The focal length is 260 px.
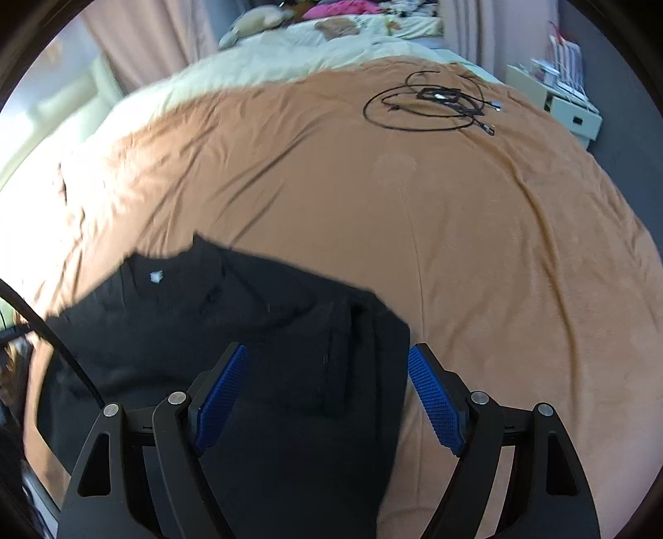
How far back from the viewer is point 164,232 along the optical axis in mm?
319

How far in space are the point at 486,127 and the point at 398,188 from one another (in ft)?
0.733

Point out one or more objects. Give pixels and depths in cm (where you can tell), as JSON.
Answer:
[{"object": "dark cord", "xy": [54, 336]}, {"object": "bedspread", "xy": [456, 228], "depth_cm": 22.5}, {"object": "pale blanket", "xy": [269, 62], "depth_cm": 54.6}]

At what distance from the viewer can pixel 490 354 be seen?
6.12 inches

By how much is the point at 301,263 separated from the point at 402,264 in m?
0.094

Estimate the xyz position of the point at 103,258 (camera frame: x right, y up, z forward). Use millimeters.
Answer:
(-399, 29, 336)

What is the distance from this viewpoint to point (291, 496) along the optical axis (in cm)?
12.0

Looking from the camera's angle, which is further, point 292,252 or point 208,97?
point 208,97

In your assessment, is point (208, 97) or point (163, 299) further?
point (208, 97)

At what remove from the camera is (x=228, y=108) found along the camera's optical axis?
0.490 m

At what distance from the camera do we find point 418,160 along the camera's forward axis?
11.33 inches

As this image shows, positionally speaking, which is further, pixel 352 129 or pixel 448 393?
pixel 352 129

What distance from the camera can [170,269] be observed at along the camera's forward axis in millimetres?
262

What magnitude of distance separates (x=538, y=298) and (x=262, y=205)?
311 mm

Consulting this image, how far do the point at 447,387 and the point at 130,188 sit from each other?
0.663 metres

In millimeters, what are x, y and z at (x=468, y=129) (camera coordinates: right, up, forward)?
(217, 222, 304)

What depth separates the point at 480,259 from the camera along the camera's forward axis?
0.660 feet

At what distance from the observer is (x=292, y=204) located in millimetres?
292
